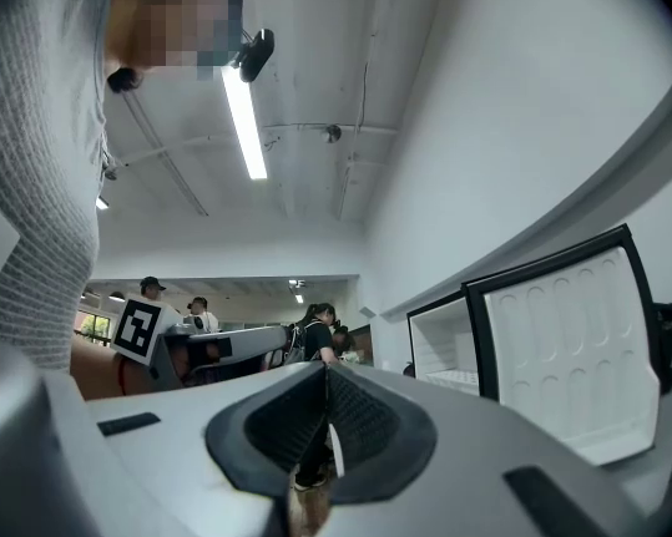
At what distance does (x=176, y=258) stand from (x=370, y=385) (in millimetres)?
3362

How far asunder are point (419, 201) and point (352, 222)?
1.602m

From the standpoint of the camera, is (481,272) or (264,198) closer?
(481,272)

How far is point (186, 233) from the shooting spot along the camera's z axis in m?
2.510

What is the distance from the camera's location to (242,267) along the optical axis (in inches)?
98.03

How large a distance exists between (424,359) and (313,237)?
2393 millimetres

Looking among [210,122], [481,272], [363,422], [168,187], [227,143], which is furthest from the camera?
[168,187]

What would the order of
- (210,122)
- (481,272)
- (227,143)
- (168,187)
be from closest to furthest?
(481,272) → (210,122) → (227,143) → (168,187)

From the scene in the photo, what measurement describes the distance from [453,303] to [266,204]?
2870mm

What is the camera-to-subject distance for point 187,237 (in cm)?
249.4

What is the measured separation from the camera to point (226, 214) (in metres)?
2.730

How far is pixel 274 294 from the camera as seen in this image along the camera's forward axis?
14.191 ft

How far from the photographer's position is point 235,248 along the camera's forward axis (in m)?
2.564

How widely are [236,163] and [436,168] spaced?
2.149 m

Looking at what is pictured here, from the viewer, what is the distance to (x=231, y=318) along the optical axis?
3.938m

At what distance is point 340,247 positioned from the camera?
2.820 metres

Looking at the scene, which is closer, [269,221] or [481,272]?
[481,272]

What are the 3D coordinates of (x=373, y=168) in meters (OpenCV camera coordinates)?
(0.459, -1.204, 2.125)

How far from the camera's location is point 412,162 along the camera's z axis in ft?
5.028

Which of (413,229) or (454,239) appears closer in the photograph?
(454,239)

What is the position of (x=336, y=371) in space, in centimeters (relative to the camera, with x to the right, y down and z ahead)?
(0.0, 5.7, 9.6)

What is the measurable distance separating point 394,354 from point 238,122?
2.896 meters

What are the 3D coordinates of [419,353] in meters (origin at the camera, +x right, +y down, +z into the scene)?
(0.336, 0.337, 0.690)
